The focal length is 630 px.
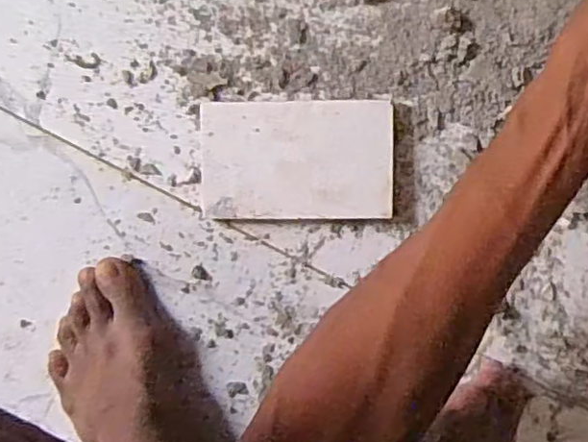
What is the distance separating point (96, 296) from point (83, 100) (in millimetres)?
153

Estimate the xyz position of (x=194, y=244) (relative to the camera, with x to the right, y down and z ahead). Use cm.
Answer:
(-7.8, 1.7, 50.2)

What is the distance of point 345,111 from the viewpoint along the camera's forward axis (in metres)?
0.457

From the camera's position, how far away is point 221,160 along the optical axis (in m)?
0.475

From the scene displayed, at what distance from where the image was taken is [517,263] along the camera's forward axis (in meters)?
0.339

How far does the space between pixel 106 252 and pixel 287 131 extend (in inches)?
6.93

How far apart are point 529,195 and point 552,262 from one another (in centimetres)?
17.5

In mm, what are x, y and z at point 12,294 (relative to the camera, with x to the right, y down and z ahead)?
(-230, 58, 527)

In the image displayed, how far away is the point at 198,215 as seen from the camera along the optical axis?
496 millimetres

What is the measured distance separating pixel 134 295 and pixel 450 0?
0.322 m

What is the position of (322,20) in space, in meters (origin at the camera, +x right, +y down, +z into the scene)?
(0.021, -0.150, 0.457)

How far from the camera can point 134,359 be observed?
495mm

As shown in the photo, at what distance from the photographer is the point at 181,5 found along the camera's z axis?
46.4cm

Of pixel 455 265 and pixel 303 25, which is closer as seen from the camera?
pixel 455 265

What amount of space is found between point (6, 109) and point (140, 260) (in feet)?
0.517

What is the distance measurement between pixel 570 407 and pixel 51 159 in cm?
44.7

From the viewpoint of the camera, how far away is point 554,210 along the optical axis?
33.9 cm

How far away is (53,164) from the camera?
0.494 m

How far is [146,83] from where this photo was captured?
48.2cm
